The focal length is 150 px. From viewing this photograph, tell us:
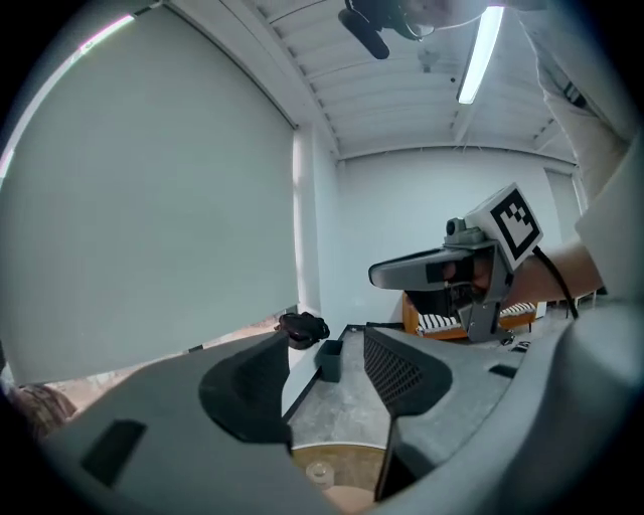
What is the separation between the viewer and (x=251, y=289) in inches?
35.11

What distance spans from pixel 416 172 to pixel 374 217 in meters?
1.025

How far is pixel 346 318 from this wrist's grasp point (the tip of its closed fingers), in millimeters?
2328

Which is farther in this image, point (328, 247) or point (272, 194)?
point (328, 247)

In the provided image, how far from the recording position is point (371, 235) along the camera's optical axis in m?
2.221

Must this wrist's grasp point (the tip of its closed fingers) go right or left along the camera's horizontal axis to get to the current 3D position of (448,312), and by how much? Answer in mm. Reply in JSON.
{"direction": "right", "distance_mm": 162}

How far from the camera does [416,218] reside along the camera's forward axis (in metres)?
2.019

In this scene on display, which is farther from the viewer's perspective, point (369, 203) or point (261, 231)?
point (369, 203)

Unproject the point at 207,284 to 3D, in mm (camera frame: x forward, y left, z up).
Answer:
(635, 573, -139)

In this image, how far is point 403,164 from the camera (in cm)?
207.7

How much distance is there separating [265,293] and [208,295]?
0.408 m

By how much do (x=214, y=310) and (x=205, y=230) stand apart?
405 mm

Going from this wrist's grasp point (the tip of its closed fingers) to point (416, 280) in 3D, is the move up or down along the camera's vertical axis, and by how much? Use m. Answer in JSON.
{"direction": "up", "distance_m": 0.028}

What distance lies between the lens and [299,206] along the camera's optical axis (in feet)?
4.750

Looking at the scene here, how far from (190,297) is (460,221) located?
90.2 centimetres

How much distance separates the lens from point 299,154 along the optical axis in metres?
1.471

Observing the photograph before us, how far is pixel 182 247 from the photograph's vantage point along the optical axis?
0.532m

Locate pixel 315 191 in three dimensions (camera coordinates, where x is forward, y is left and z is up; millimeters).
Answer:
(1419, 87, 634)

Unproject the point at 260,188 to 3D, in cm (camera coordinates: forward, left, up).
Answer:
(101.3, 47.1, 49.7)

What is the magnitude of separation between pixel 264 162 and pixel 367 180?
5.765ft

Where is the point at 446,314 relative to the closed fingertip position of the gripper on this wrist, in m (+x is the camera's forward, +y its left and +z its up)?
(0.062, -0.163, -0.028)

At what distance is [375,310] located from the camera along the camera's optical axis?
7.093 feet

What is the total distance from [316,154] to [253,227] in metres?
1.174

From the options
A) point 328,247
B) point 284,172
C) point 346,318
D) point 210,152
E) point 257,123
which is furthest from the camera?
point 346,318

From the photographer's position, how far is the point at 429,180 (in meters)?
1.948

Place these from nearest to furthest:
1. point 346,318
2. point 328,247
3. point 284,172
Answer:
point 284,172, point 328,247, point 346,318

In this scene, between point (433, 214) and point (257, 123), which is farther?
point (433, 214)
